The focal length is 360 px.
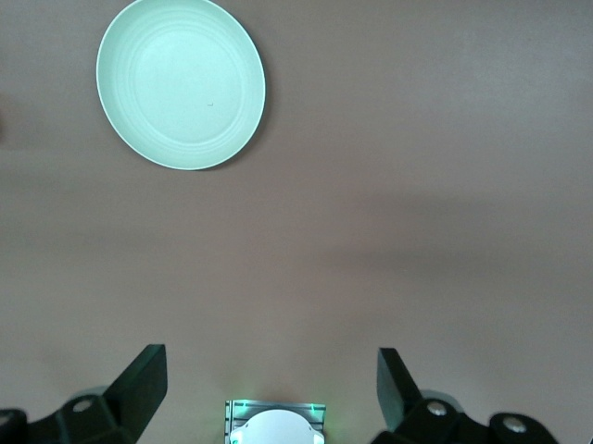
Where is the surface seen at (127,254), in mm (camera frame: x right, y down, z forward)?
(-283, 52, 588)

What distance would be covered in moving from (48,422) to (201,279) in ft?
1.684

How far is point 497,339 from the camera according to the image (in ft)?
2.172

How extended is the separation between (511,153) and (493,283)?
227 millimetres

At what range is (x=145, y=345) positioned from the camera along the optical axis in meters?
0.646

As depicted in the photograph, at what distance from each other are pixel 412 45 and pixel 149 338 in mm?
641

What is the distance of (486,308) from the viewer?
0.639 m

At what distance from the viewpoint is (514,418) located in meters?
0.096

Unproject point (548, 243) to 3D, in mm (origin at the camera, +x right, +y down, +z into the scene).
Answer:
(422, 34, 602)

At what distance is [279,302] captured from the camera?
62.4 centimetres

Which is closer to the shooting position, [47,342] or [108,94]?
[108,94]

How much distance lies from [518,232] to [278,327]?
1.445ft

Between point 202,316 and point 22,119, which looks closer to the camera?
point 22,119

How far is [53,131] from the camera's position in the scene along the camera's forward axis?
0.522m

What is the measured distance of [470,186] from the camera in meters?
0.566

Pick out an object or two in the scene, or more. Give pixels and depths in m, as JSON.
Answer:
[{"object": "green plate", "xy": [181, 83], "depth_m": 0.503}]

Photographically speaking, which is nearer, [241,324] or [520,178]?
[520,178]

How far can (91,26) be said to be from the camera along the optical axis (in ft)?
1.573
